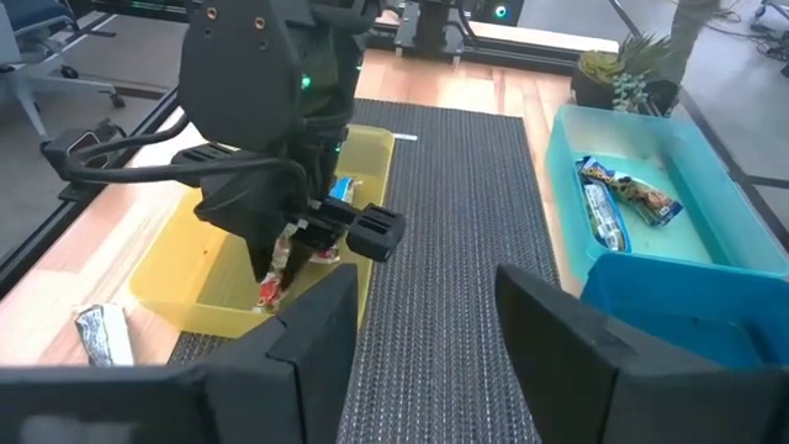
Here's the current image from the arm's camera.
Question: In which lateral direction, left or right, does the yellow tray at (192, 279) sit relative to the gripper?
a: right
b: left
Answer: b

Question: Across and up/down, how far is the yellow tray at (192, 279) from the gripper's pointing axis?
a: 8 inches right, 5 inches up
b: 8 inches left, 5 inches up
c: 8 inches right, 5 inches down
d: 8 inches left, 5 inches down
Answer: d

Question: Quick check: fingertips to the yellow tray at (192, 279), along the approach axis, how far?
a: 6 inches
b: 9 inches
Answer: b

